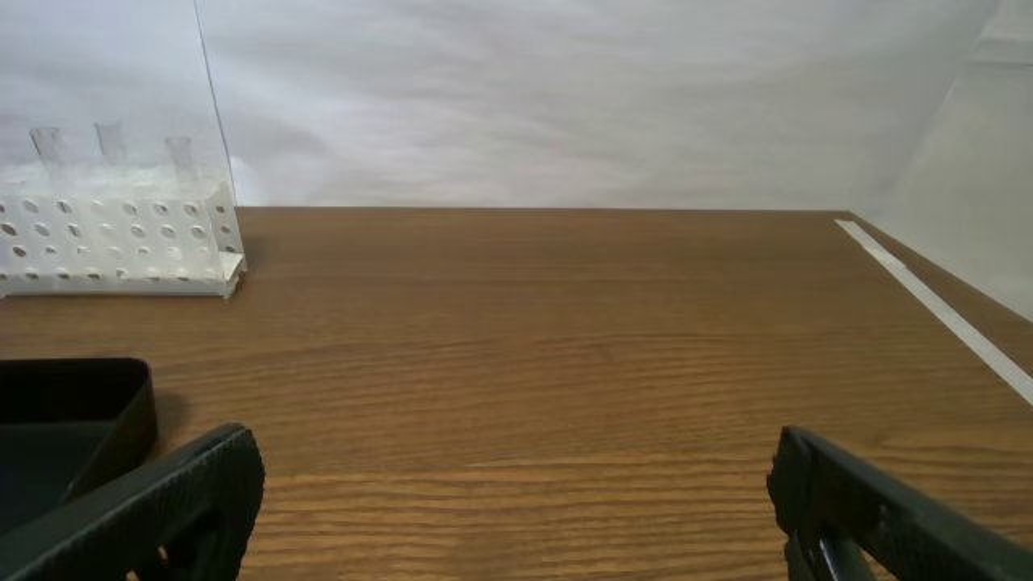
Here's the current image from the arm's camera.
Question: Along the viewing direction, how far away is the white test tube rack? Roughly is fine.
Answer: ~394 mm.

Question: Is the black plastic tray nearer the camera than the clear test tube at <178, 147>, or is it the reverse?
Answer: The black plastic tray.

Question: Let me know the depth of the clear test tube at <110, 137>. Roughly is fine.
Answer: ~479 mm.

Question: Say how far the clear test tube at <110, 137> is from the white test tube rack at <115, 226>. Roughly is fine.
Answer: ~144 mm.

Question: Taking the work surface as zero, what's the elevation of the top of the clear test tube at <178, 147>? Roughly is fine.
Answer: ~101 mm.

